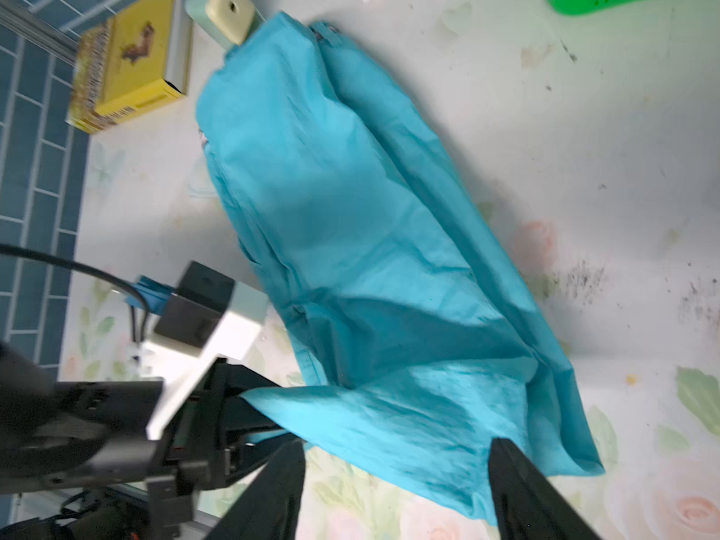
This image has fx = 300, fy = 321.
The real-world distance between the spot at pixel [639, 300] and the spot at pixel [412, 486] is approximately 22.9 cm.
The camera is separated from the spot at pixel [360, 315] by 28.9 cm.
The estimated depth of the spot at pixel [134, 438] from the camera is 18.2 cm.
The z-distance from the camera to the spot at pixel [61, 118] is 66.3 cm.
In this photo, of the spot at pixel [412, 486] and the spot at pixel [651, 412], the one closer to the camera is the spot at pixel [412, 486].
Looking through the camera, the spot at pixel [420, 219] is about 26.6 cm away.
The spot at pixel [639, 300] is at a depth of 23.1 cm.
